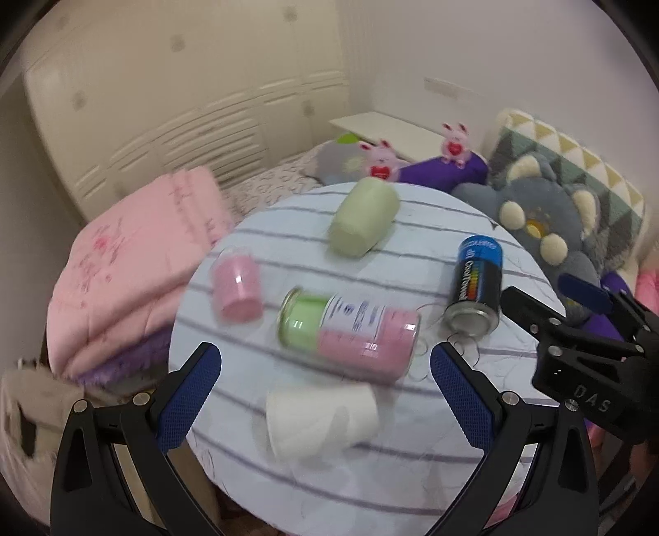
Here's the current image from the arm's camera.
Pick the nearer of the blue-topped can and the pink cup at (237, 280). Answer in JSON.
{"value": "blue-topped can"}

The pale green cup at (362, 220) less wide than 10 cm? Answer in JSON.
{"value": true}

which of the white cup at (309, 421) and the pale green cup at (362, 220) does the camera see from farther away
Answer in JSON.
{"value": "pale green cup"}

